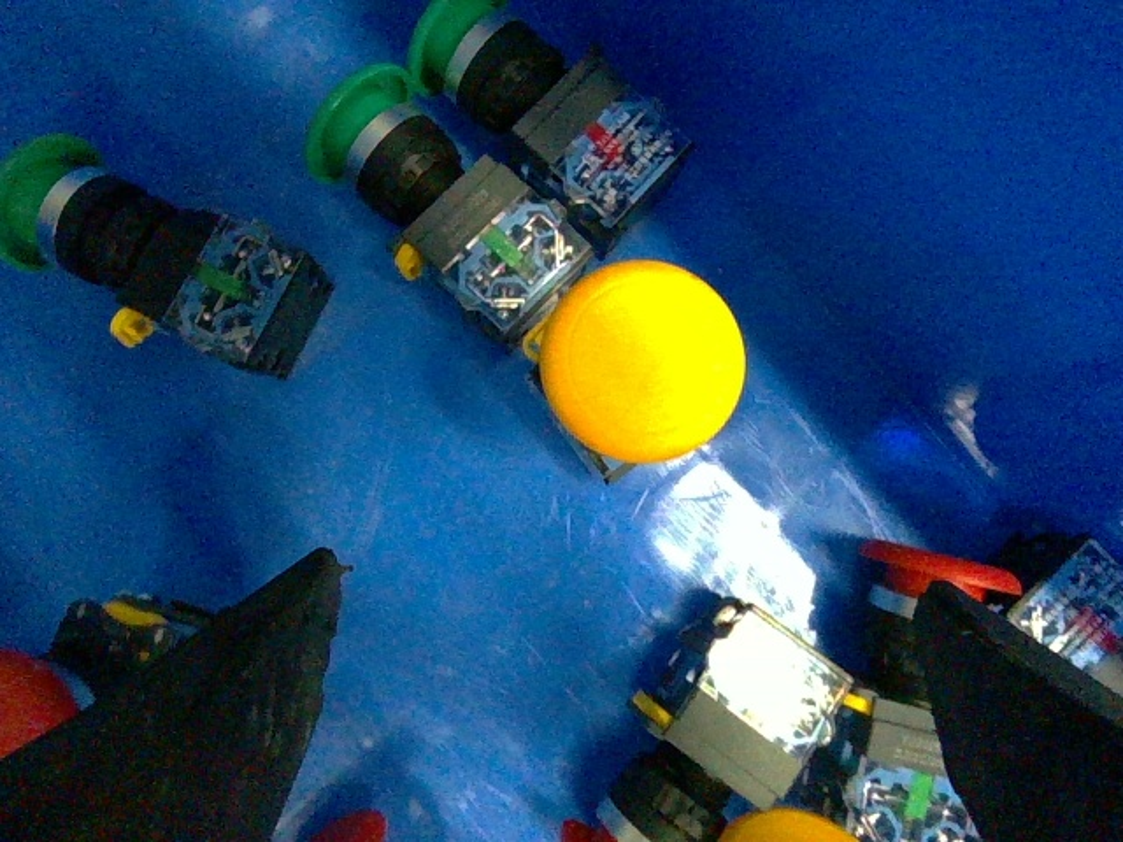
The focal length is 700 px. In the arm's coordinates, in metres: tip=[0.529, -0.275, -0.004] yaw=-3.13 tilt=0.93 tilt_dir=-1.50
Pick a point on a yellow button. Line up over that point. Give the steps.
Yellow button: at (641, 362)
Where the gripper would land: (612, 652)
Offset right in the image ≈ 0.003 m
Offset up in the image ≈ 0.040 m
Image right, in the arm's axes = (cos(yaw), sin(yaw)) = (cos(-3.13), sin(-3.13)) = (-1.000, -0.012)
Image up, in the arm's axes = (-sin(yaw), cos(yaw)) = (0.012, -1.000)
Move = offset right × image right + offset up × image up = 0.003 × (-1.000, -0.012) + 0.040 × (0.012, -1.000) = (-0.003, -0.040) m
Goal = tip + move = (0.529, -0.275) + (-0.003, -0.040) = (0.526, -0.315) m
Distance to move = √((-0.003)² + (-0.040)²) = 0.040 m
Lined up already (within 0.02 m)? 0.040 ≥ 0.02, so no
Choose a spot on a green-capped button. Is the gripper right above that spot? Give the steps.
Green-capped button: at (378, 130)
Where the gripper would land: (612, 652)
Offset right in the image ≈ -0.060 m
Offset up in the image ≈ 0.120 m
Image right, in the arm's axes = (cos(yaw), sin(yaw)) = (cos(-3.13), sin(-3.13)) = (-1.000, -0.012)
Image up, in the arm's axes = (-sin(yaw), cos(yaw)) = (0.012, -1.000)
Move = offset right × image right + offset up × image up = -0.060 × (-1.000, -0.012) + 0.120 × (0.012, -1.000) = (0.061, -0.119) m
Goal = tip + move = (0.529, -0.275) + (0.061, -0.119) = (0.590, -0.394) m
Distance to move = √(0.061² + (-0.119)²) = 0.134 m
Lined up (within 0.02 m)? 0.134 ≥ 0.02, so no
